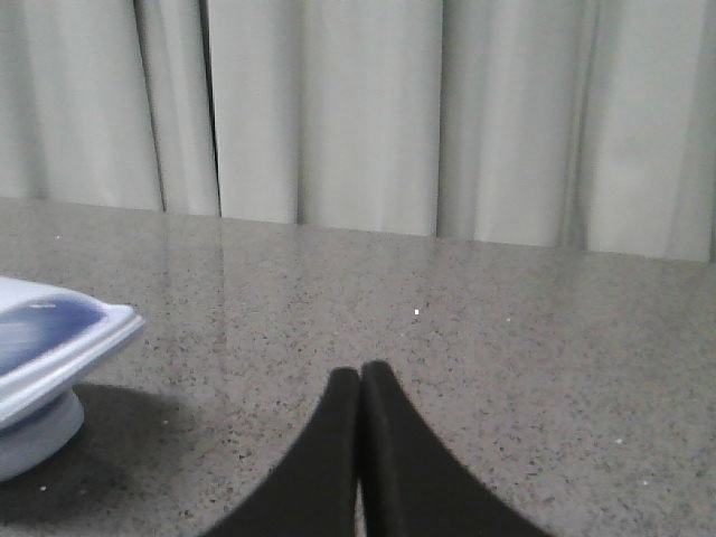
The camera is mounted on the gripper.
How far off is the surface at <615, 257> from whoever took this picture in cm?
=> 58.1 cm
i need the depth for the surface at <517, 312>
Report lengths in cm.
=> 44.9 cm
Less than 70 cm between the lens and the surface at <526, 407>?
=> Yes
